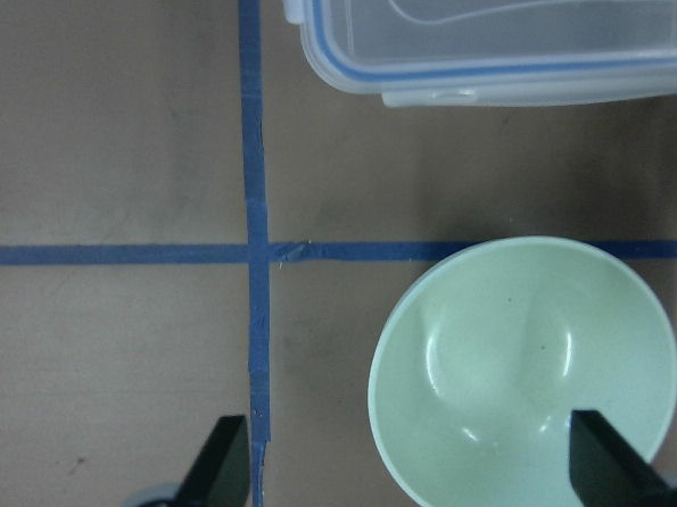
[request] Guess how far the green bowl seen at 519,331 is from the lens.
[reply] Depth: 27.4 cm.
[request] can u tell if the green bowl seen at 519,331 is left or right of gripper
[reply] Right for the green bowl seen at 519,331.
